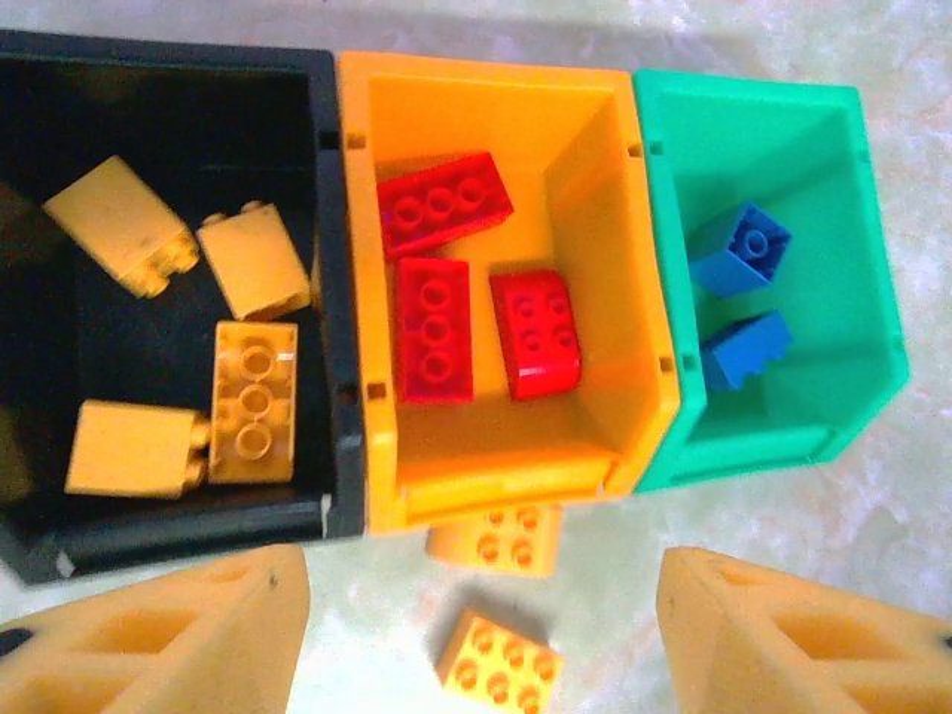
So between the blue lego at column 735, row 252 and the orange bin at column 560, row 133, which one is the smaller item in reality?
The blue lego
Going by the photo, to move the blue lego at column 735, row 252 to where the red lego at column 448, row 201 is, would you go right or left?
Left
In the photo, is the blue lego at column 735, row 252 further right or further left than the orange bin at column 560, row 133?
Right
For moving the blue lego at column 735, row 252 to the black bin at column 223, row 127, state the direction in the image: up or down.
Up
To bring the black bin at column 223, row 127 to the orange bin at column 560, row 133, should the robot move it toward the left or the right side of the image?
Right
Which vertical direction in the image is the blue lego at column 735, row 252 from the orange bin at column 560, row 133? Answer up or down.
Down
